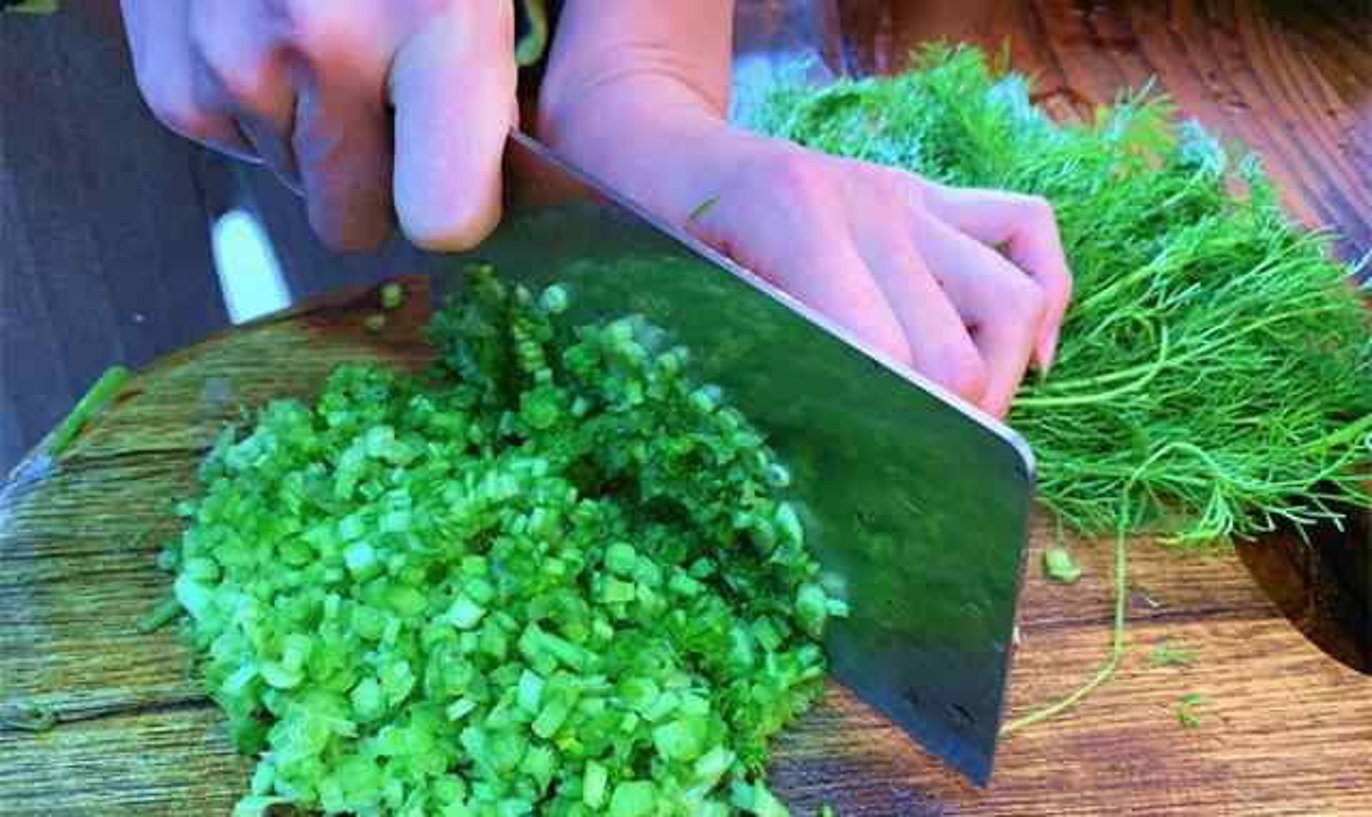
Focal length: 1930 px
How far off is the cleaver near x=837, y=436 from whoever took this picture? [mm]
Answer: I'd say 467 millimetres.
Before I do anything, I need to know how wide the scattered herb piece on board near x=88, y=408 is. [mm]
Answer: That'd be about 6 millimetres.
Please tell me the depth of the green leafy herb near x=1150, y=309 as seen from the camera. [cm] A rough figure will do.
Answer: Looks like 56 centimetres.
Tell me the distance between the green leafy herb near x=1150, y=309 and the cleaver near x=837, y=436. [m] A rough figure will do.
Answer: They're about 0.14 metres apart.
